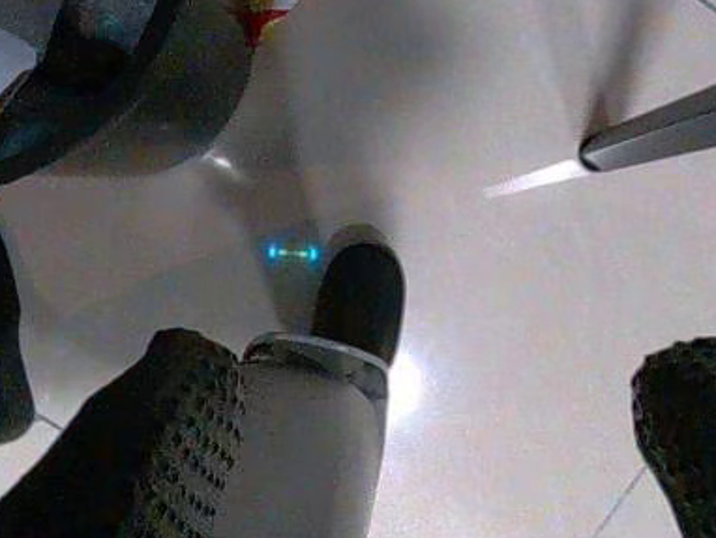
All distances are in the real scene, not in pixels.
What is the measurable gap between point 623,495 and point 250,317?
0.340m

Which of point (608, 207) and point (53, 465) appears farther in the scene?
point (608, 207)

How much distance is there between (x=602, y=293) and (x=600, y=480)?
0.156 meters

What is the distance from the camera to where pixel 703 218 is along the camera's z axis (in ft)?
1.932

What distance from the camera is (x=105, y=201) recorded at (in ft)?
1.992

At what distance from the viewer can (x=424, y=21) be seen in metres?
0.585

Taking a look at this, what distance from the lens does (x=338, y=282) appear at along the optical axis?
586mm

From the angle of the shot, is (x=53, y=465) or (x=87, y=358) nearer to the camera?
(x=53, y=465)

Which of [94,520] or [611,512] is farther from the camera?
[611,512]

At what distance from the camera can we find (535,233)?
1.953 ft

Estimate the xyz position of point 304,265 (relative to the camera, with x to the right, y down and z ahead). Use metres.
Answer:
(-0.042, -0.003, 0.605)

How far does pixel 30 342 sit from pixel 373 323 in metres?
0.284

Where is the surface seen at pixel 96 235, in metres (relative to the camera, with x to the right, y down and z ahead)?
(-0.206, -0.026, 0.610)

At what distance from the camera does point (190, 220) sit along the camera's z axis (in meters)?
0.604

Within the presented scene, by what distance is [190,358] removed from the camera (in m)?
0.093

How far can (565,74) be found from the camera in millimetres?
584

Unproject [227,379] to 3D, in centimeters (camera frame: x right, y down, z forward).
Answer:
(-1.7, 1.5, 10.1)

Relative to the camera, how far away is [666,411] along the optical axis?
0.093 meters

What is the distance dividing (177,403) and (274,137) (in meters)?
0.528

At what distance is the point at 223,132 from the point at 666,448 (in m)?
0.540

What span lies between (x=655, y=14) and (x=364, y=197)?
0.263 m
